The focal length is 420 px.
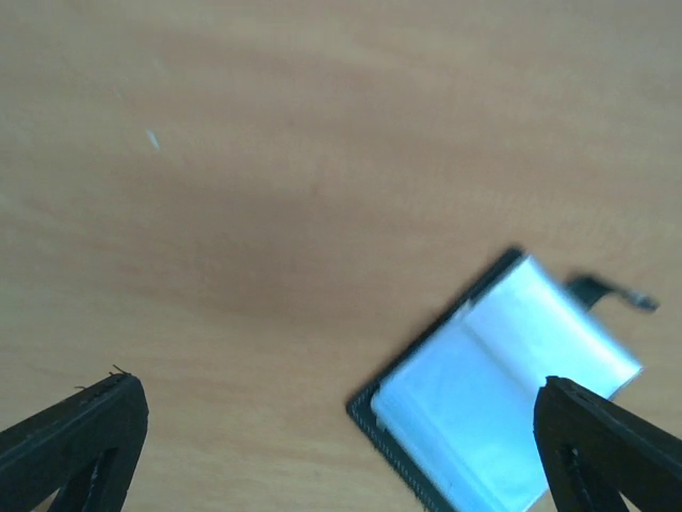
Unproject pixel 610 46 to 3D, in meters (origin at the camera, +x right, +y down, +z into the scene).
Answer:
(0.230, -0.174, 0.349)

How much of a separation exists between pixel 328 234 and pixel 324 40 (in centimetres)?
15.3

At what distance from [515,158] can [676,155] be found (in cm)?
13.8

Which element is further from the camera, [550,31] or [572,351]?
[550,31]

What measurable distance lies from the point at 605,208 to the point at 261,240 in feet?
0.792

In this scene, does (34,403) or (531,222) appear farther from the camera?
(531,222)

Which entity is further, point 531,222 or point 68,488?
point 531,222

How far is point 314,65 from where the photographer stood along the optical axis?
295 mm

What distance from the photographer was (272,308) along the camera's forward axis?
23.5 centimetres

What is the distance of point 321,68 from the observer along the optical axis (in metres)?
0.295

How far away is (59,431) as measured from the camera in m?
0.068

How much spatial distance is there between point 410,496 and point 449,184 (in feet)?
0.617

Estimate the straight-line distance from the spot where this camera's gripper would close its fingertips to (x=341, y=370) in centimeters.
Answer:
13.8

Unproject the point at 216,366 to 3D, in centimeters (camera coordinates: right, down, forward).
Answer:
(-6.4, 6.0, 22.1)

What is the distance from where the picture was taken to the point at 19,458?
61mm

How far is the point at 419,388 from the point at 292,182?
0.471 ft

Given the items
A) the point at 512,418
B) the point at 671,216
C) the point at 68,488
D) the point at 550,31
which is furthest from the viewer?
the point at 550,31

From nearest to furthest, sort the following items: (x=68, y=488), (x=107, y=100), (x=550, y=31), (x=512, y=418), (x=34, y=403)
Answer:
(x=68, y=488)
(x=34, y=403)
(x=512, y=418)
(x=107, y=100)
(x=550, y=31)

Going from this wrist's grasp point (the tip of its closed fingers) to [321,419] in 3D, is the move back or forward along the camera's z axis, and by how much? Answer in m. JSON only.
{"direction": "forward", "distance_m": 0.125}

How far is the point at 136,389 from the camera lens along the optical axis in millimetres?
91

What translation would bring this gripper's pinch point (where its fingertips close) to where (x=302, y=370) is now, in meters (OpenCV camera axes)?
(-0.020, 0.030, 0.131)

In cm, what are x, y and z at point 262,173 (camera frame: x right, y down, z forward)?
(-4.7, -5.0, 26.1)

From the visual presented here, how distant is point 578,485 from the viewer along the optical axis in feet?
0.263

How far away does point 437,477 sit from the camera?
219 mm

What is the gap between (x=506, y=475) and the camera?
0.732 feet

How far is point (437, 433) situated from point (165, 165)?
0.221 m

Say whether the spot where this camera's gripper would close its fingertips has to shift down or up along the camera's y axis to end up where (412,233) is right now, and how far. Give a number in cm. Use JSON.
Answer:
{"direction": "up", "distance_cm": 4.6}
